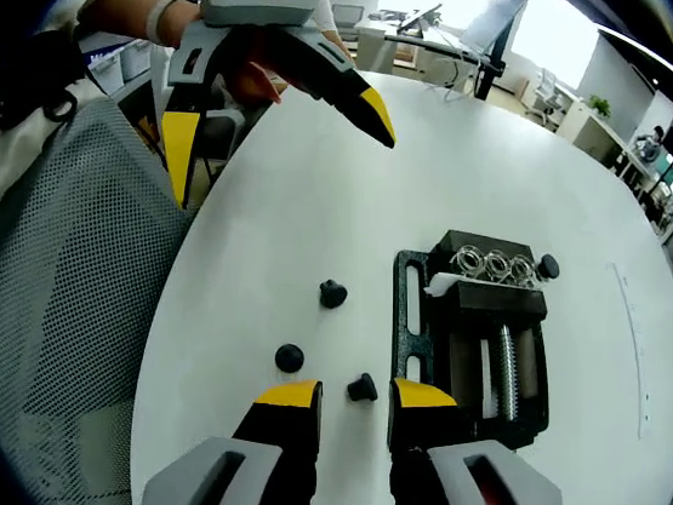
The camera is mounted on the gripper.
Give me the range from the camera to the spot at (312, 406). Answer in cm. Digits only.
8.3
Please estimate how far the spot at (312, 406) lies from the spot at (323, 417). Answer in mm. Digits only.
70
